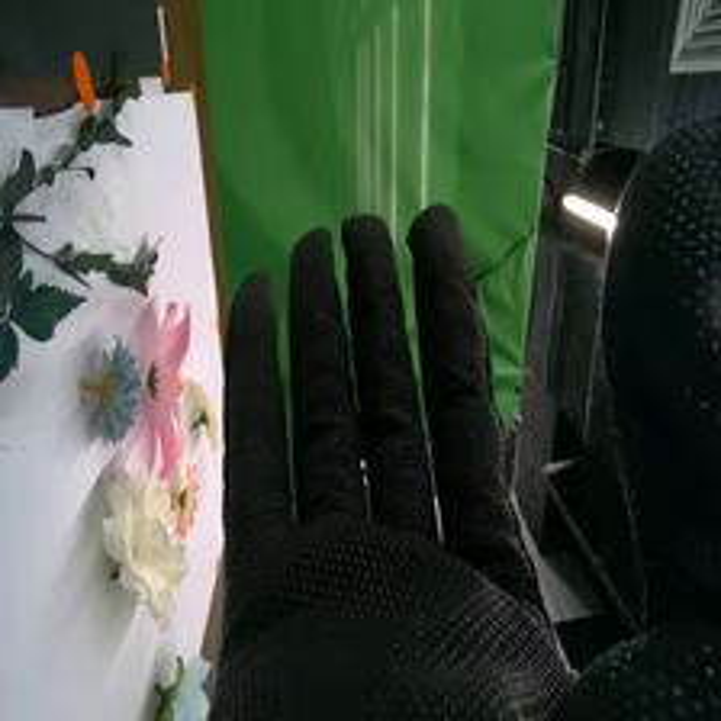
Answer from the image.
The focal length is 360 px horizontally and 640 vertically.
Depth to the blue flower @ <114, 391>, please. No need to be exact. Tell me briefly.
About 22 centimeters from the camera.
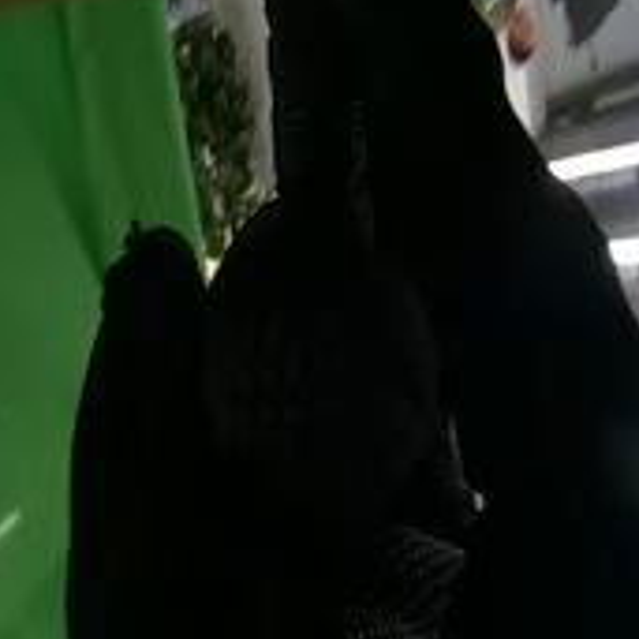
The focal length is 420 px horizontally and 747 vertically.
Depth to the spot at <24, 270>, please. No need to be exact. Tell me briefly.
About 107 centimeters from the camera.
